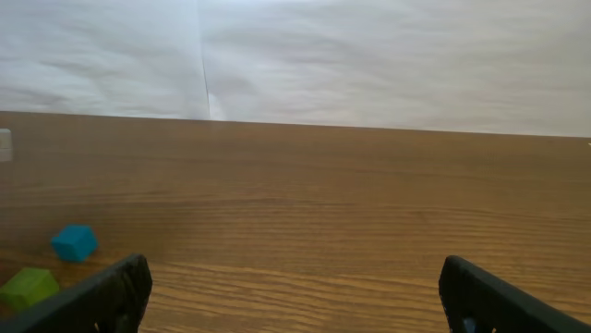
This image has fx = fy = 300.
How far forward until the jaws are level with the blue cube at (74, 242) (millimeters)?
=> 158mm
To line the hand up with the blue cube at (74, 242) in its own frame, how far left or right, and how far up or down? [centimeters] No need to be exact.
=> 23cm left, 14cm down
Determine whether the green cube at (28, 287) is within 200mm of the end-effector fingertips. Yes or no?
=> No
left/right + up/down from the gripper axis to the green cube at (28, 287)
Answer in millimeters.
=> 231mm left, 137mm down
